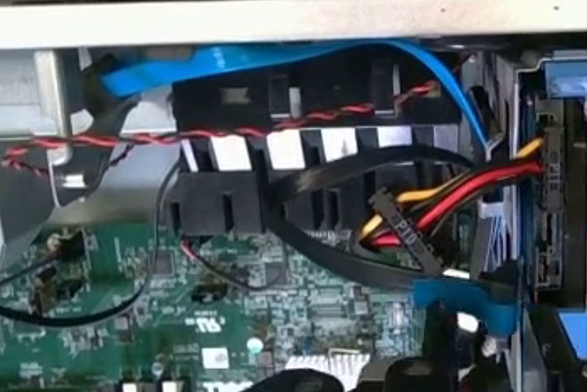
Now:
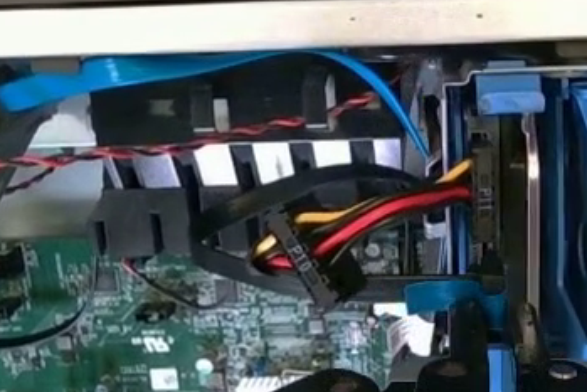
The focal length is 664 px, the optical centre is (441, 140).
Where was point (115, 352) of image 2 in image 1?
[169, 332]
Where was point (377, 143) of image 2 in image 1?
[436, 129]
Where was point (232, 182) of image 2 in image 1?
[300, 166]
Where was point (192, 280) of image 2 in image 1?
[243, 263]
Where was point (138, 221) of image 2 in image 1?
[211, 202]
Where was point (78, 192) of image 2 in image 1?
[138, 180]
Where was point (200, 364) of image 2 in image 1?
[251, 343]
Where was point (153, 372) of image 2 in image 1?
[205, 351]
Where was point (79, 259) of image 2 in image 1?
[137, 243]
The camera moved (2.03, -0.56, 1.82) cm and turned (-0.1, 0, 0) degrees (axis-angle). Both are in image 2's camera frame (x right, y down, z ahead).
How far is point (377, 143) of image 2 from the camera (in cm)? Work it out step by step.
In image 1: (436, 129)
Lens distortion: small
With the camera's turn undone = (436, 129) rotated by (0.1, 0, 0) degrees = (436, 128)
Shift in x = 436 - 377 = 59 px
Pixels from centre = 436 - 441 = -5 px
Depth = (focal length × move right - pixels from centre × move ahead) / shift = (664 × 2.03 - (-5) × 1.82) / 59 = (1347.92 - (-9.1)) / 59 = 1357.02 / 59 = 23.0 cm
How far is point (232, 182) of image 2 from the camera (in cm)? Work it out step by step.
In image 1: (300, 166)
Lens distortion: small
With the camera's turn undone = (300, 166) rotated by (0.1, 0, 0) degrees = (300, 165)
Shift in x = 300 - 232 = 68 px
Pixels from centre = 300 - 441 = -141 px
Depth = (focal length × move right - pixels from centre × move ahead) / shift = (664 × 2.03 - (-141) × 1.82) / 68 = (1347.92 - (-256.62)) / 68 = 1604.54 / 68 = 23.6 cm
